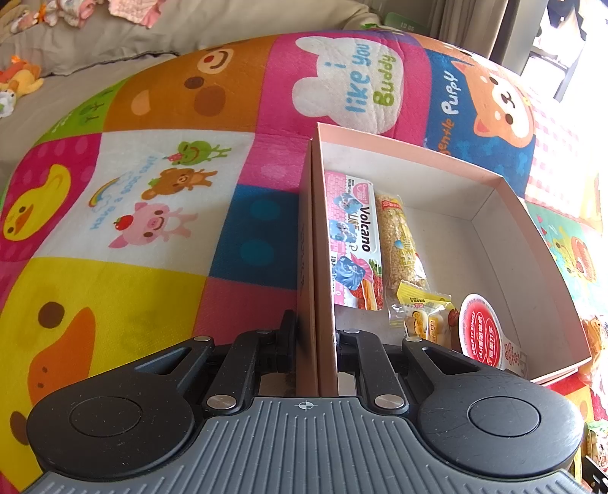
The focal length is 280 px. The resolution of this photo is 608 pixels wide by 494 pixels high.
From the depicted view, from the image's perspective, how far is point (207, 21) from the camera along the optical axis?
0.632 m

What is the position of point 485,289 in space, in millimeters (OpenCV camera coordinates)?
(153, 32, 207)

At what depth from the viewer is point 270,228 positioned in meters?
0.212

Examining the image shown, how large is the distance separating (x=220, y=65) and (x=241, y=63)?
24mm

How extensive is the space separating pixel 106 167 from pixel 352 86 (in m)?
0.302

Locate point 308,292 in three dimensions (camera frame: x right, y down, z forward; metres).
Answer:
(0.001, 0.017, 0.122)

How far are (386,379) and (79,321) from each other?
7.11 inches

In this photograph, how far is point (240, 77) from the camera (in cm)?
26.9

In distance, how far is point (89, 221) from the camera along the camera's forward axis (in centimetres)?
20.2

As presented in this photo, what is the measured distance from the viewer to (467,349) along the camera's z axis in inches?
5.35

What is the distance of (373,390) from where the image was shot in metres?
0.063

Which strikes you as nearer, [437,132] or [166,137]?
[166,137]

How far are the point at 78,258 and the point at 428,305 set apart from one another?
25.2 cm

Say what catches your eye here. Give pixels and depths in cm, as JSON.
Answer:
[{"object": "Volcano wafer pack", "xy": [355, 243], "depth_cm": 18.8}, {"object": "grain bar", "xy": [401, 243], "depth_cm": 19.4}, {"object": "open pink box", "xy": [540, 266], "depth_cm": 16.6}, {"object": "small yellow snack", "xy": [422, 315], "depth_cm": 15.1}, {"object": "round red-lidded cup", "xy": [481, 338], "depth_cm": 14.5}]

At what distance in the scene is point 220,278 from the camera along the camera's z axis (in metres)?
0.177

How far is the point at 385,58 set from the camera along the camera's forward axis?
10.96 inches

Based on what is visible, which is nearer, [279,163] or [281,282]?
[281,282]

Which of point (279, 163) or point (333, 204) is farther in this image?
point (279, 163)
